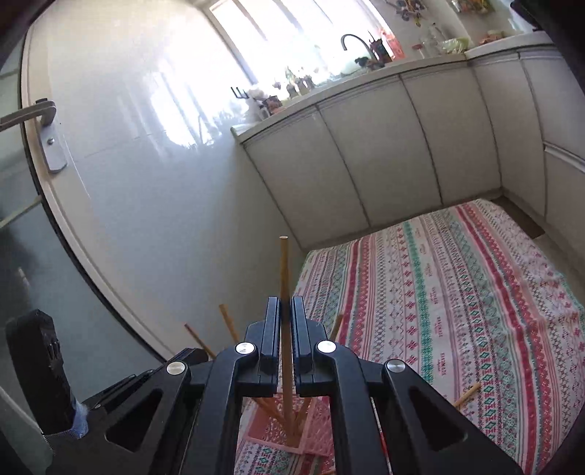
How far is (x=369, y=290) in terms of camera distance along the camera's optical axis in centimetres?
44.3

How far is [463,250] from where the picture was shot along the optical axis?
36.8cm

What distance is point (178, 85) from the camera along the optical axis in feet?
2.224

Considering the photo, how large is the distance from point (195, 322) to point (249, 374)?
546mm

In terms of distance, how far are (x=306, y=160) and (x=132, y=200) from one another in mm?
758

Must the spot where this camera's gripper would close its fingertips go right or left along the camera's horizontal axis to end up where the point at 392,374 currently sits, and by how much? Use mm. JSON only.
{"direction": "right", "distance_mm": 35}

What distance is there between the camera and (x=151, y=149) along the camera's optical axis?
54.2 cm

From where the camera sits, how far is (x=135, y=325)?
0.958 feet

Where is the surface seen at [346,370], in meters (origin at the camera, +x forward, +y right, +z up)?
(0.065, 0.020, -0.041)

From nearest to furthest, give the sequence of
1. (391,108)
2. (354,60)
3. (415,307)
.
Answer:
(415,307)
(391,108)
(354,60)

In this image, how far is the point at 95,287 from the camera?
0.827 feet

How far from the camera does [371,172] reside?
924 millimetres

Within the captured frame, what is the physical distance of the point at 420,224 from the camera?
1.690 feet

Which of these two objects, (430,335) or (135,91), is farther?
(135,91)

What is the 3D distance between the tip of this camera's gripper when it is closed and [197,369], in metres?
0.068

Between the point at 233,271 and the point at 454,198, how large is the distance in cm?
105.5

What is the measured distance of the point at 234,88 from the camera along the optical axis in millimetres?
1094

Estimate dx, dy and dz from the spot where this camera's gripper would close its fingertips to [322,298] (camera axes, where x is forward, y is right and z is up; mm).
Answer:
(364, 82, -81)

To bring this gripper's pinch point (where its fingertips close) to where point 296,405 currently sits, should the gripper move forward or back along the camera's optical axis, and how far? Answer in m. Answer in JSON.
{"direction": "forward", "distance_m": 0.101}

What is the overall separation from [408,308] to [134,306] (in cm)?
47.6

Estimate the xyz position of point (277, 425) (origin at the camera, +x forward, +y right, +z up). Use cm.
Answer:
(22.5, -1.1, -23.5)

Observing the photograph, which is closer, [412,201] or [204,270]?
[204,270]

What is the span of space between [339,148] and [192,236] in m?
0.712

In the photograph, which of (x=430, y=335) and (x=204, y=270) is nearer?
(x=430, y=335)

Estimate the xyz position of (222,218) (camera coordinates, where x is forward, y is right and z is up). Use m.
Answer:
(0.763, -0.221, 0.098)

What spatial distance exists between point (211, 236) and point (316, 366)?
670 mm

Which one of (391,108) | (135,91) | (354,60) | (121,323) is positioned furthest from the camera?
(354,60)
